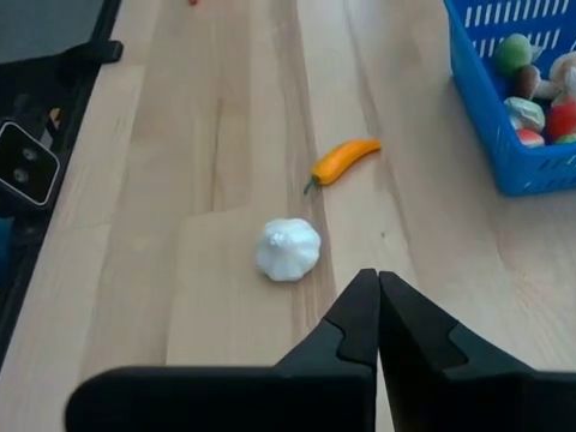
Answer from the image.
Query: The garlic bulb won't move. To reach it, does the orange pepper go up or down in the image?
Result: down
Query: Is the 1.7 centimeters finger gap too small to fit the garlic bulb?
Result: Yes
